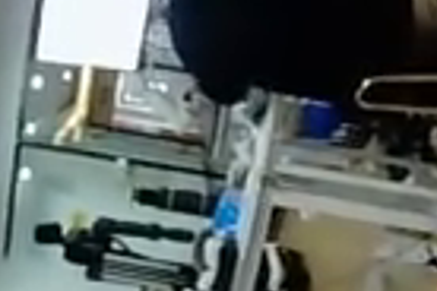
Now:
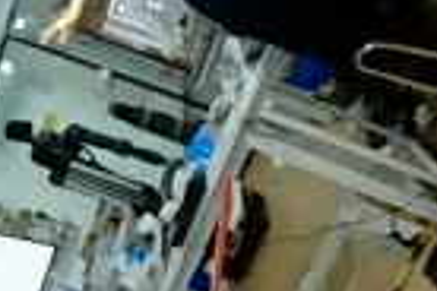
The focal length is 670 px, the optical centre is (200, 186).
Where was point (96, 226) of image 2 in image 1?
out of view
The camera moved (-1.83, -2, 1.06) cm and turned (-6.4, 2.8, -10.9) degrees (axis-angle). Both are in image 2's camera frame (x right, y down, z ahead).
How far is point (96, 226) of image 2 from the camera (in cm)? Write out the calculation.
Same point in image 1: out of view, so can't triangulate
Depth by eye ≈ 527.9 cm
